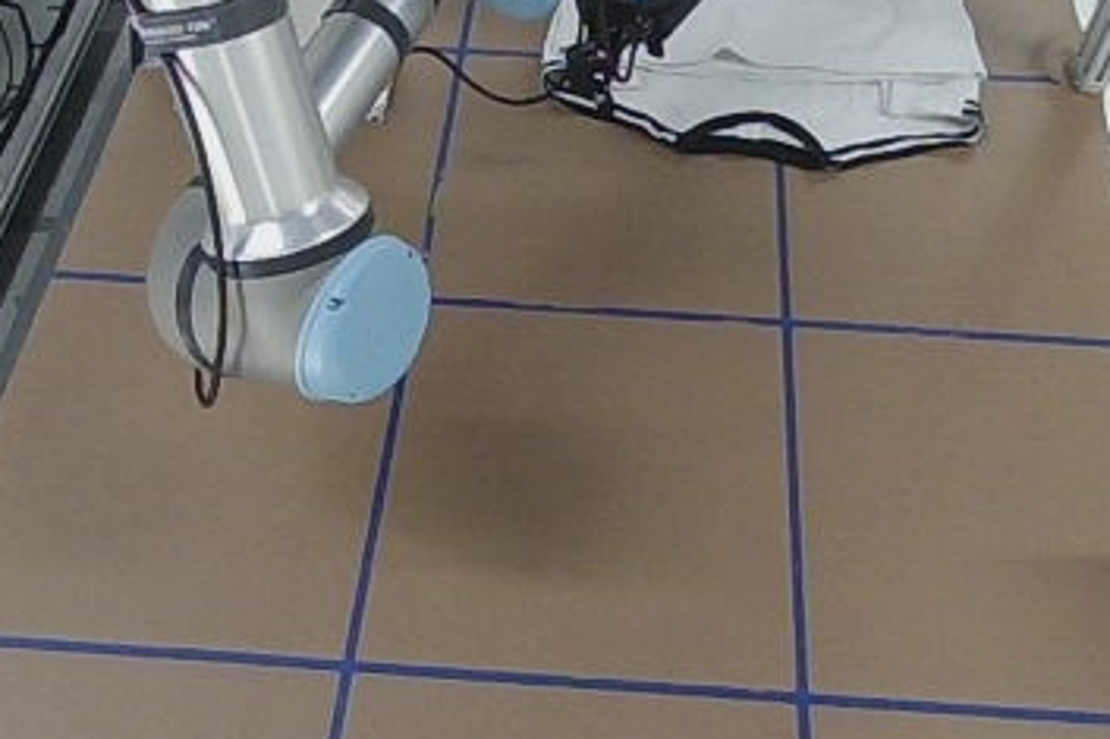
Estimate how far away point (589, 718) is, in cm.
99.5
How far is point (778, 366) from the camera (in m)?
1.203
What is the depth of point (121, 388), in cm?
118.8
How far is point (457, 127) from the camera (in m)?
1.400
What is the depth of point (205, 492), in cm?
111.8
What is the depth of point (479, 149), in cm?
138.1
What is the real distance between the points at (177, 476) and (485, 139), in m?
0.533
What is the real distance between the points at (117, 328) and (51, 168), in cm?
146.6
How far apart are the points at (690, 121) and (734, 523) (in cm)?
52.6
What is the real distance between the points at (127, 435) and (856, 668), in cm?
73.1
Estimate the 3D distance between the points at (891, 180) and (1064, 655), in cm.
57.2
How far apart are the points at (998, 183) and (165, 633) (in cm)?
101.7
